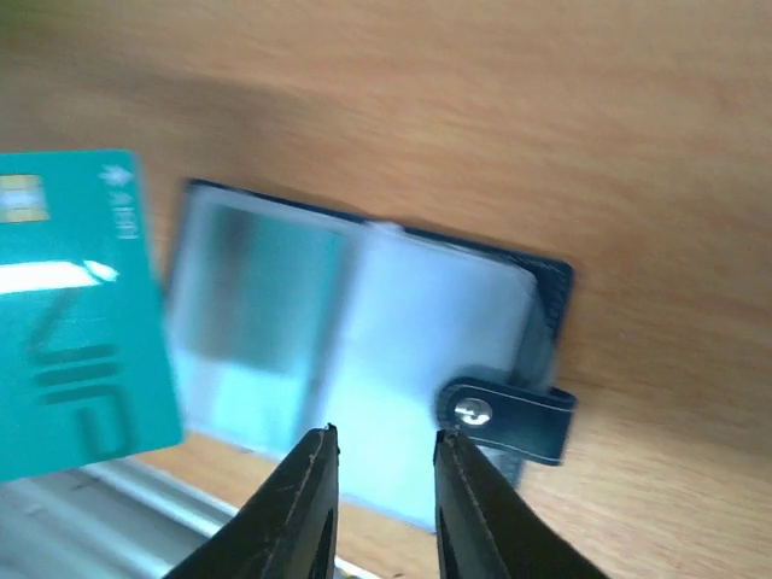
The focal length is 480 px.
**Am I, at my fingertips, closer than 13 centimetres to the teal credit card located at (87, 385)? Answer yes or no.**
yes

